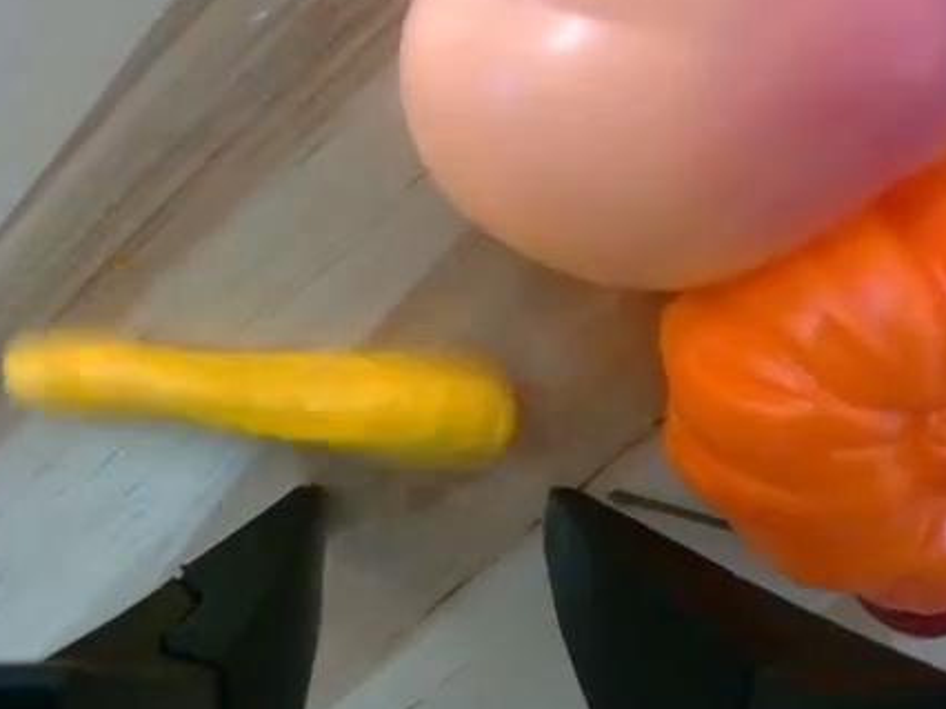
I want to touch the thin yellow vegetable at 258,401. How should I move, in my own frame (centimeters)?
2.5 centimetres to the left, then 2.2 centimetres up, then 0.8 centimetres back

Tell me the sideways offset of the orange pumpkin at 876,438 relative to the end effector. [centimeters]
3.6 centimetres to the right

Gripper frame: the orange pumpkin at 876,438's up/down offset from the tool axis (centimeters)?
2.9 centimetres up

